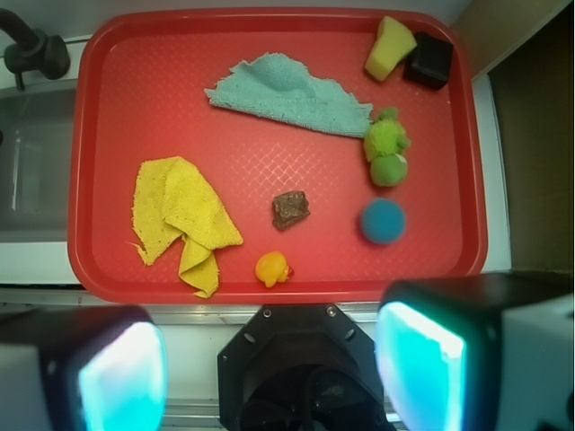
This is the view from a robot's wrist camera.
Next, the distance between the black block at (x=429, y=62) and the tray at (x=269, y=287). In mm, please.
278 millimetres.
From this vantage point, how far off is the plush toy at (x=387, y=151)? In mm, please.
270 millimetres.
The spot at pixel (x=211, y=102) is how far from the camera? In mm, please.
302 millimetres.
